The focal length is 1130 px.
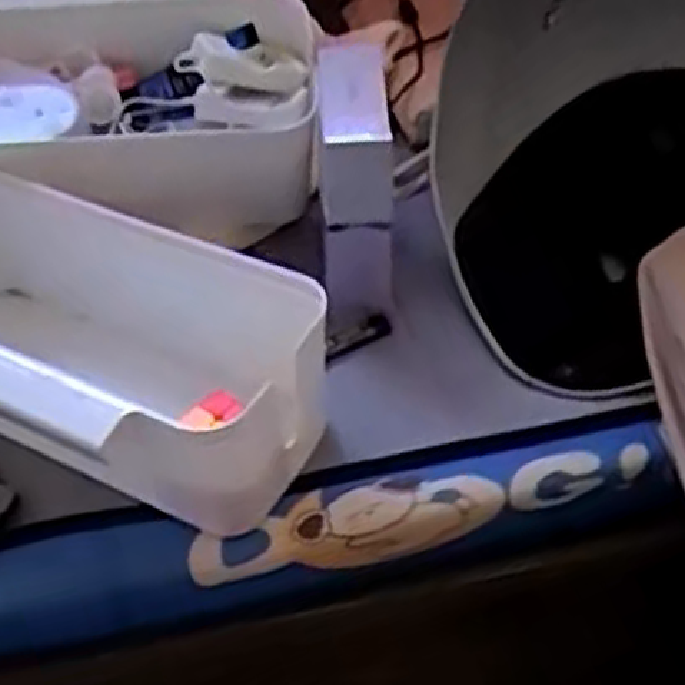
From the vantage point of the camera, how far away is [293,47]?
3.153 ft

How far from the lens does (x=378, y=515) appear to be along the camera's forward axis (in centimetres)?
75.9

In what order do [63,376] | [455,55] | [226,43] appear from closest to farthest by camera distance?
[63,376] → [226,43] → [455,55]

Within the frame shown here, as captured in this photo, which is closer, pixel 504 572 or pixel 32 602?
pixel 32 602

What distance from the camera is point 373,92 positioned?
772 mm

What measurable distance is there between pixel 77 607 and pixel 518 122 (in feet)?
1.883

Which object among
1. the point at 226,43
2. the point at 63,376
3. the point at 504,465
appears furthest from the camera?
the point at 226,43

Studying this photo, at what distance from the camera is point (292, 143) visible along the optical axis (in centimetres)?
86.4

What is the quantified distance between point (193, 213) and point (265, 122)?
0.103 m

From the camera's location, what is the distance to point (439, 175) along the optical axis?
0.997 metres

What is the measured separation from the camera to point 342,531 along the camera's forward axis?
753mm

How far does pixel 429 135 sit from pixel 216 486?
0.422m

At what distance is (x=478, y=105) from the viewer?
3.370ft

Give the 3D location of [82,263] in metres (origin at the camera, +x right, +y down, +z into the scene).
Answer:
(-0.202, -0.061, 0.871)

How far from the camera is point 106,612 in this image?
72.8 centimetres

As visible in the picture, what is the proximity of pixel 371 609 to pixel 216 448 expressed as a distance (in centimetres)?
19.7

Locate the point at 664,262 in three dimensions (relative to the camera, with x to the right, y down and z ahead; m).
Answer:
(0.224, -0.055, 0.821)

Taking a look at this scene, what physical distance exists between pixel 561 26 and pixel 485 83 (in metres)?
0.085

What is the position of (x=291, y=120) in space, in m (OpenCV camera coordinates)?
(-0.039, -0.166, 0.864)

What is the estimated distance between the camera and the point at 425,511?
29.98 inches

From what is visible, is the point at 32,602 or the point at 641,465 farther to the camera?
the point at 641,465

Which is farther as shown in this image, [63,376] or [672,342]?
[672,342]

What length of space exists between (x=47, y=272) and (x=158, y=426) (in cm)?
26.7
